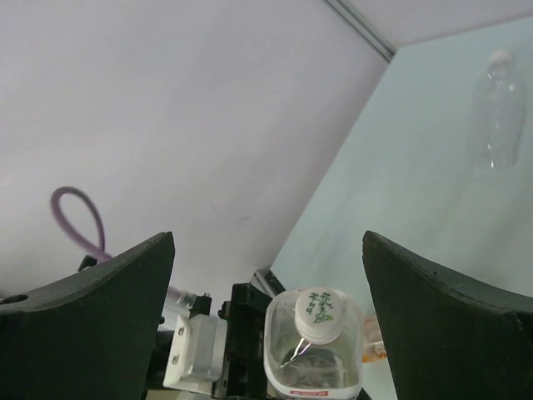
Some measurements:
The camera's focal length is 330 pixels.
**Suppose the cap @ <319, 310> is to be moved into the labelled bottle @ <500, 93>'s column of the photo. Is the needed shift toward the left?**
no

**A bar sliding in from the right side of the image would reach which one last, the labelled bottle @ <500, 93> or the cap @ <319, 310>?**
the cap

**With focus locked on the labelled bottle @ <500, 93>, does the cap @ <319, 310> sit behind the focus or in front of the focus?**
in front of the focus

